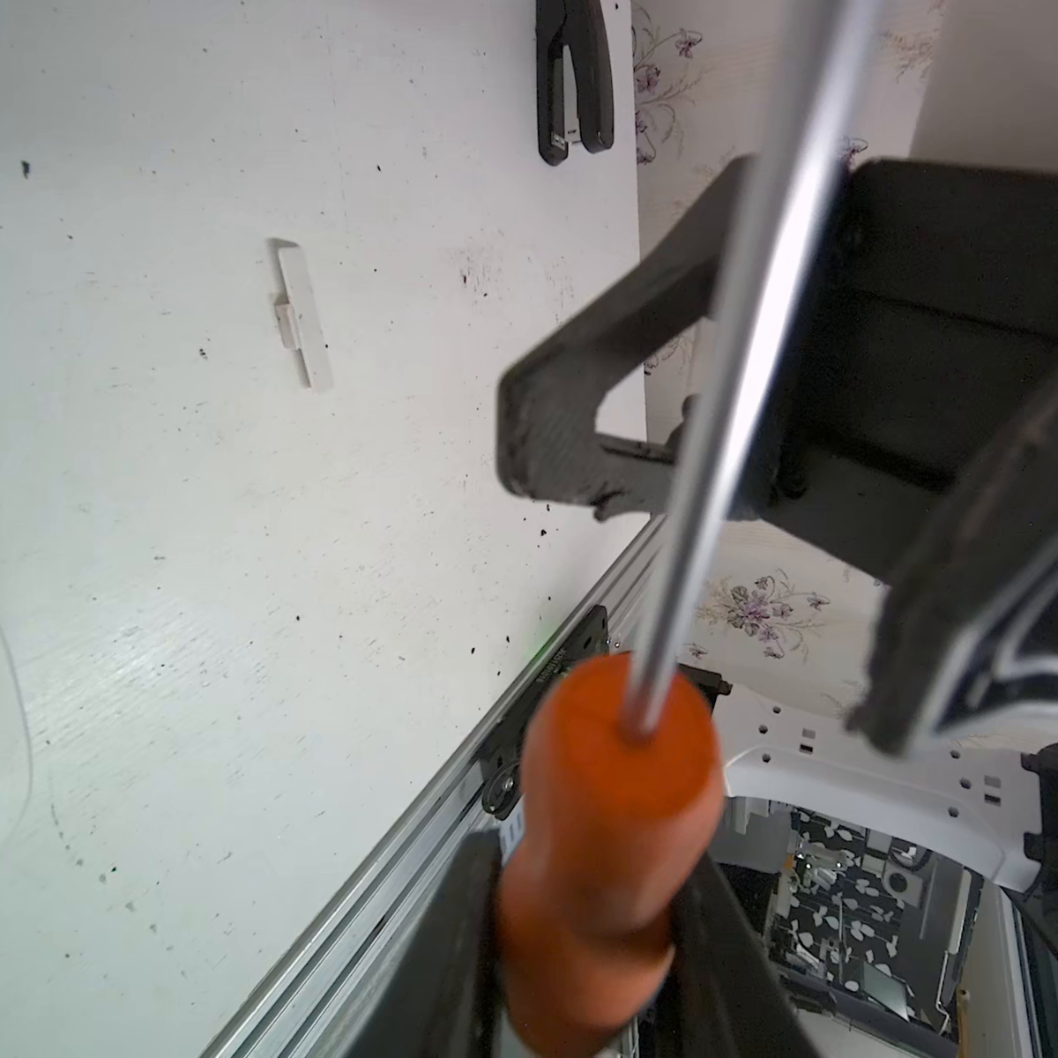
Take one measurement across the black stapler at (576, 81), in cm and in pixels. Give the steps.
Real span: about 5.2 cm
Edges: (536, 83), (612, 81)
Span in the image = sqrt((612 - 536)^2 + (83 - 81)^2) = 76 px
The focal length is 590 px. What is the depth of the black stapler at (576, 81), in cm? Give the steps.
Depth = focal length * real span / span in the image = 590 * 5.2 / 76 = 40.4 cm
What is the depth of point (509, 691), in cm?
45.8
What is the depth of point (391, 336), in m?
0.310
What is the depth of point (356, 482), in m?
0.300
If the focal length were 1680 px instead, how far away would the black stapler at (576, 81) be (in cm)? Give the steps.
Depth = focal length * real span / span in the image = 1680 * 5.2 / 76 = 114.9 cm
